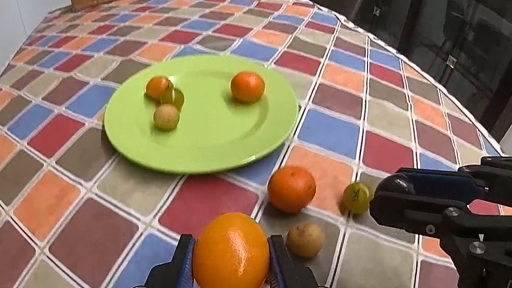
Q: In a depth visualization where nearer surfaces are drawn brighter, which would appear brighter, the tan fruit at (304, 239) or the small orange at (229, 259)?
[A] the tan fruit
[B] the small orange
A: B
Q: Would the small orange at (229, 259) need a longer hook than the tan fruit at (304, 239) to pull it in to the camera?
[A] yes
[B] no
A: B
